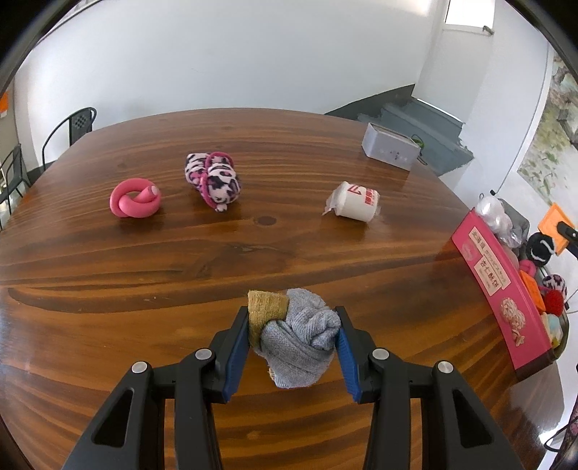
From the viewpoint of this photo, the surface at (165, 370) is 6.7 cm away.
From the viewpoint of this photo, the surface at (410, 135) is 127.8 cm away.
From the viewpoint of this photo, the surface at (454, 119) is 105.6 cm away.
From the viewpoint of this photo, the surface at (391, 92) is 141.3 cm away.
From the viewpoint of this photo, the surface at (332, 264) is 19.5 cm away.
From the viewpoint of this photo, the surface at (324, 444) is 9.7 cm away.
